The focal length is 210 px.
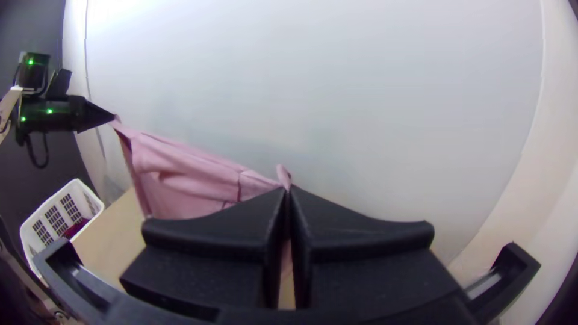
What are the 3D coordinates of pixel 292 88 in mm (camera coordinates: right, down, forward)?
(6, -111, 454)

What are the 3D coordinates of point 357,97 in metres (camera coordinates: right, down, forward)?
(0.150, -0.088, 0.433)

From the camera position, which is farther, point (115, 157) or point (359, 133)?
point (115, 157)

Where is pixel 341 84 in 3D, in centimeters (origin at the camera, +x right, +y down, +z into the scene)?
(11.1, -11.5, 42.8)

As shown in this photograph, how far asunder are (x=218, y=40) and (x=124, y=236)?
2.235ft

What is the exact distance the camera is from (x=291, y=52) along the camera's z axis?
0.42 m

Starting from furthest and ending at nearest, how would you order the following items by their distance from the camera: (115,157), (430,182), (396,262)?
(115,157)
(430,182)
(396,262)

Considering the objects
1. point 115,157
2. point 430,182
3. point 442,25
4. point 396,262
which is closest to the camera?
point 396,262

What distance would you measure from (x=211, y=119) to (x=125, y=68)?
0.41 meters

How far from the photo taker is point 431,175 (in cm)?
46.7

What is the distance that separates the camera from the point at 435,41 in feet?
1.08

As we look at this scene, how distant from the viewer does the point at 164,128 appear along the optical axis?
1.937 ft

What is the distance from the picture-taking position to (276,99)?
1.557 ft

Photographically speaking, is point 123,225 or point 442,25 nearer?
point 442,25

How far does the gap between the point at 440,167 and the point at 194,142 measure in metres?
0.72

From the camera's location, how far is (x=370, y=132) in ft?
1.51

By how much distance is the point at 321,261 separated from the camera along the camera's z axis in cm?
3.8

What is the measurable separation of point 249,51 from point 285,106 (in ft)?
0.50

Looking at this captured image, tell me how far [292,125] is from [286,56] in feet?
0.53

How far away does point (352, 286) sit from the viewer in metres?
0.03

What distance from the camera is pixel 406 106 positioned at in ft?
1.36

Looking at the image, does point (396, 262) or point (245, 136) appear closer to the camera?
point (396, 262)

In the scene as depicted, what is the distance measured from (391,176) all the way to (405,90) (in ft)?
0.75
